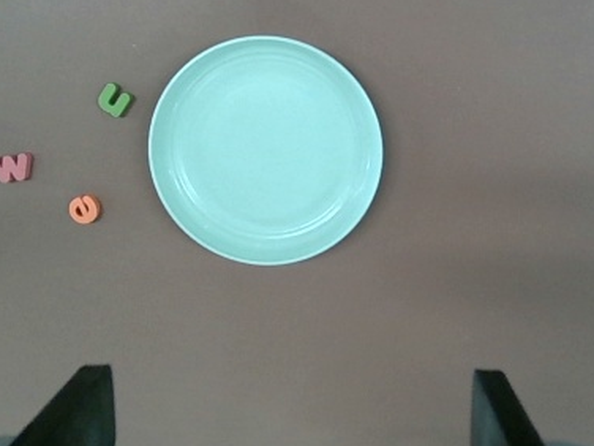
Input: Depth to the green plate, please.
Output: 54.0 cm.
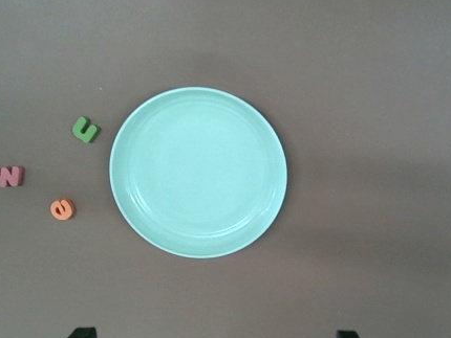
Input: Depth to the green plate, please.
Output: 47.3 cm.
